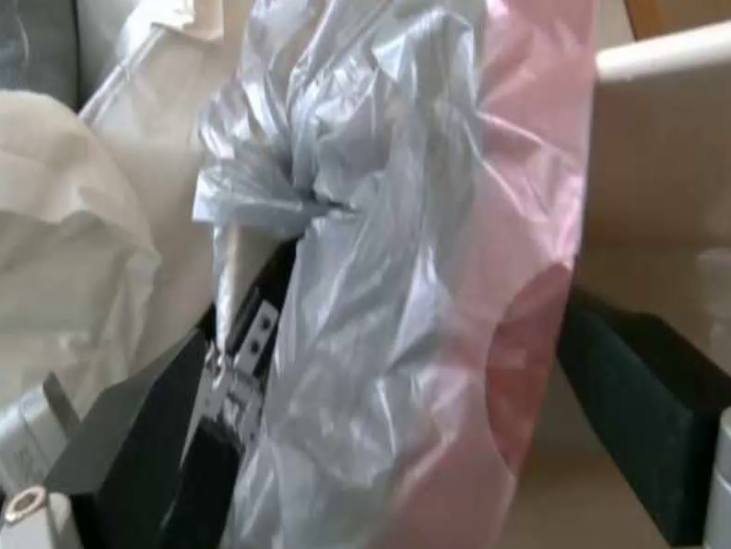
Give the depth of the spot at x=1, y=214 relative to the camera. Give it in cm. Return JSON.
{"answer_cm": 32.5}
Range to the spot at x=140, y=352 (cm)? Return JSON.
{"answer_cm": 45.4}
The spot at x=64, y=277 is less than 80 cm from camera, true? Return JSON.
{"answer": true}
Has the spot at x=76, y=298 got more than 19 cm of space between it and the camera? Return JSON.
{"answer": true}
closest to cam between the spot at x=19, y=20 and the spot at x=102, y=164? Return JSON.
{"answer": "spot at x=102, y=164"}
